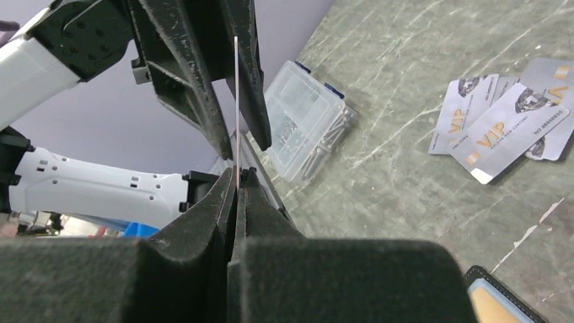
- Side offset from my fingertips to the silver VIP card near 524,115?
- right: 9.3 inches
